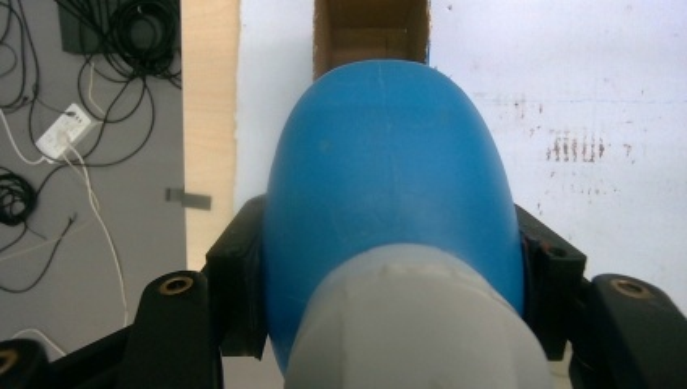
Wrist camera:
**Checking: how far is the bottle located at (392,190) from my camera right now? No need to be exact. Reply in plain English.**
Close to 7 centimeters.

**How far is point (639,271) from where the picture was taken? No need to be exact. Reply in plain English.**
The depth is 46 centimeters.

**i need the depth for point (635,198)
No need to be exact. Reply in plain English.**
Estimated at 45 centimeters.

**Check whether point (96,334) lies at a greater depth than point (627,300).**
Yes

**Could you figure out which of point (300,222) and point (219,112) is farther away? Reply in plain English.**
Point (219,112).

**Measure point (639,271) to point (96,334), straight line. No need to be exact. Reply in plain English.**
Approximately 164 centimeters.

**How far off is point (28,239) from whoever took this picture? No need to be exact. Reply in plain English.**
130 centimeters, roughly.

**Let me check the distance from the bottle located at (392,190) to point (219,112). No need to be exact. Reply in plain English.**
48 centimeters or so.

